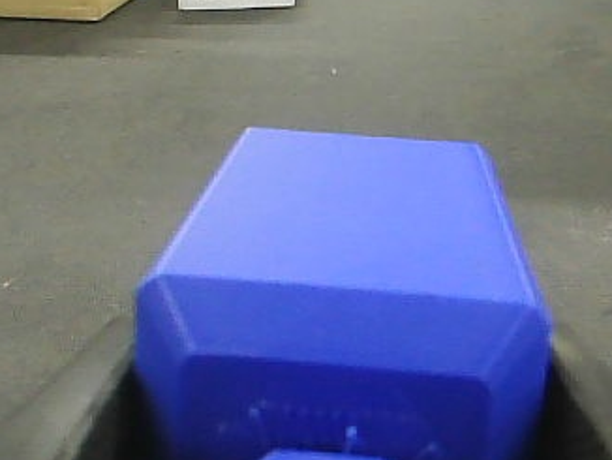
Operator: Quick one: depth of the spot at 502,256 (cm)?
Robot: 11.0cm.
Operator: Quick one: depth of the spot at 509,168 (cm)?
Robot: 72.1cm.
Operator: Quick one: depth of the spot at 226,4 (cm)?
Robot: 110.7cm.
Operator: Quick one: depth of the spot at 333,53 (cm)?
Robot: 96.7cm.
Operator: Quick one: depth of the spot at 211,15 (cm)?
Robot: 109.2cm.
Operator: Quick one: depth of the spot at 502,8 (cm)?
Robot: 107.7cm.
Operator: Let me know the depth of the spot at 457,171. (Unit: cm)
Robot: 14.5cm.
